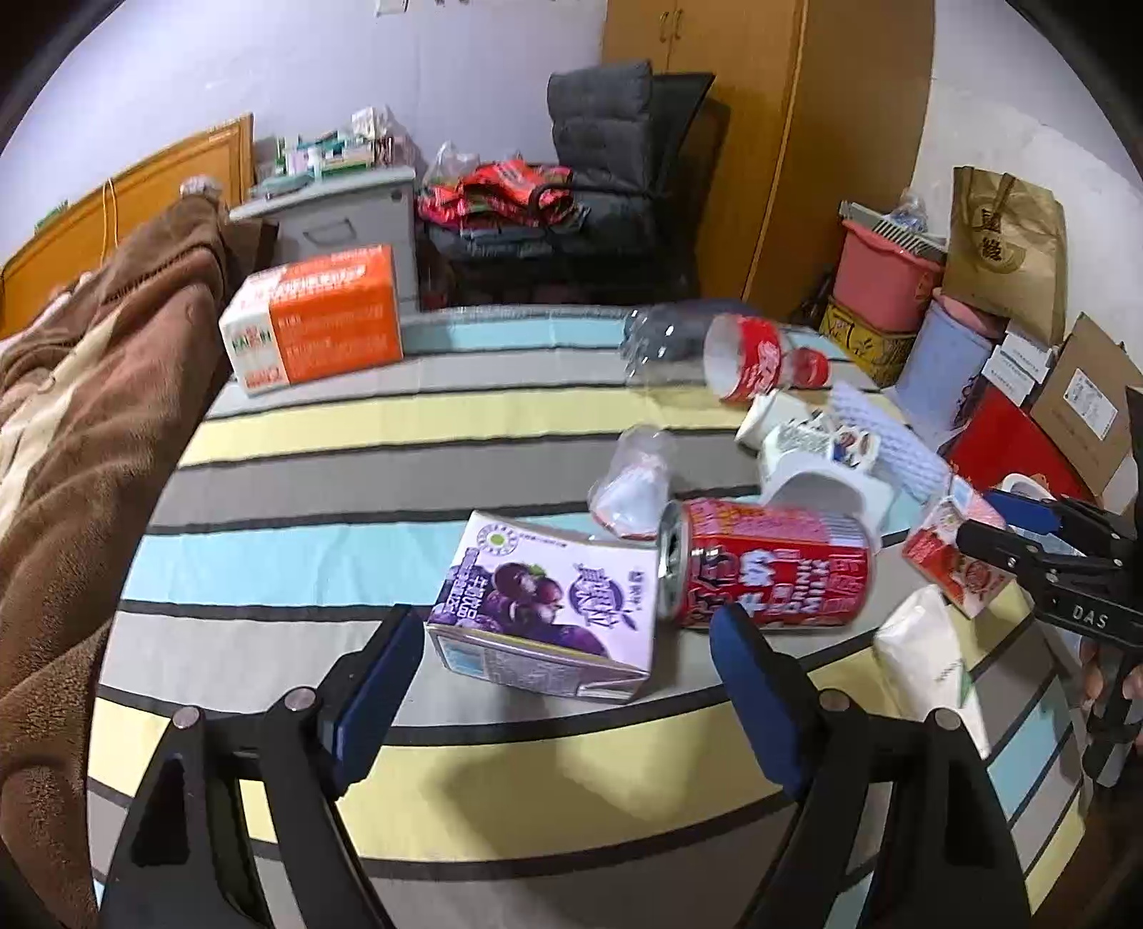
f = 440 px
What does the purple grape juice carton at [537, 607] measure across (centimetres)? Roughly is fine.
Approximately 7 centimetres
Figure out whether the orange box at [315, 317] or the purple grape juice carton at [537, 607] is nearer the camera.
The purple grape juice carton
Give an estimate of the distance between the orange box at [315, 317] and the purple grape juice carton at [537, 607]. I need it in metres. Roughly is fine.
Approximately 0.24 metres
